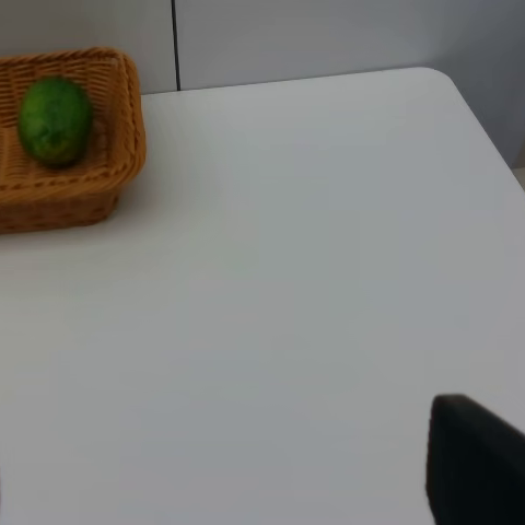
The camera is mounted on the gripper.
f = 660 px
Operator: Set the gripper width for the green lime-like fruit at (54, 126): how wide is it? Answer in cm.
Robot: About 5.4 cm, judging by the image.
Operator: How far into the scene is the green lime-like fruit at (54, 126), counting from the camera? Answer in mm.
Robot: Close to 491 mm.
